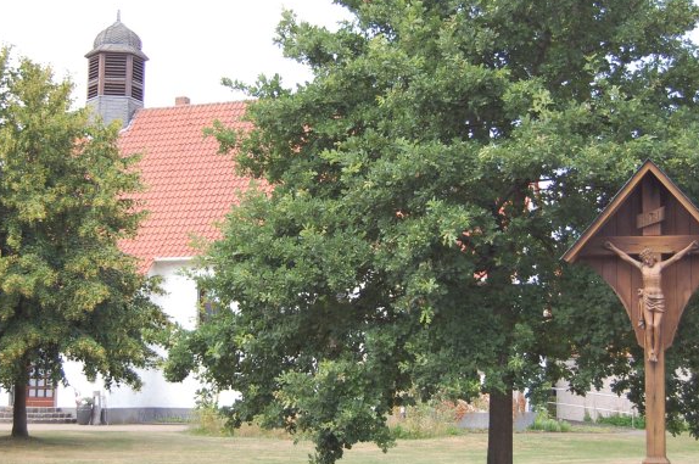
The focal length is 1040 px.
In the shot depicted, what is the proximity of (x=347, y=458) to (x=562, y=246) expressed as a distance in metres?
10.9

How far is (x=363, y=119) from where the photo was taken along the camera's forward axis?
13.3 m

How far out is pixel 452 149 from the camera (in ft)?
38.9

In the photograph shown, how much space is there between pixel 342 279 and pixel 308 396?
1.38 m

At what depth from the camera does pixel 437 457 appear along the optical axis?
22783 millimetres

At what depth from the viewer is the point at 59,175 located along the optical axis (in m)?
24.0

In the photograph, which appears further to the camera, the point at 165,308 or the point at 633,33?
the point at 165,308

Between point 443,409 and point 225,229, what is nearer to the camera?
point 225,229

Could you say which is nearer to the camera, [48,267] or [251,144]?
[251,144]

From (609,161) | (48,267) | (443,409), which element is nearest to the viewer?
(609,161)

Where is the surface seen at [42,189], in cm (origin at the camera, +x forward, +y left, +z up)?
(2312, 690, 96)

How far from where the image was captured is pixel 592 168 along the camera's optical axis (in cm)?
1105

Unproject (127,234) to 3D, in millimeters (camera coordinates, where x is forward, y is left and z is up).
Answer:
(25055, 5389, -60)

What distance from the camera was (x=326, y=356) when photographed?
1268 cm

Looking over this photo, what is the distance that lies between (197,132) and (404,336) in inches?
1024

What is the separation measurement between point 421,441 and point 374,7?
54.0ft

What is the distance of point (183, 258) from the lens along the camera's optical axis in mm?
32554

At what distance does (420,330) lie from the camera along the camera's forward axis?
11982 millimetres

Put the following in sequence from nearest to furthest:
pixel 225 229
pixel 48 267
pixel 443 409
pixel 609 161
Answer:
pixel 609 161
pixel 225 229
pixel 48 267
pixel 443 409

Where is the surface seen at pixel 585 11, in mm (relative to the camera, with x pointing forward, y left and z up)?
(12759, -2886, 2701)

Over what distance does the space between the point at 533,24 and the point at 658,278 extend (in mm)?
5202

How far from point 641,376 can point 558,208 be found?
2.24 metres

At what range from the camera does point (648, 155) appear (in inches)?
454
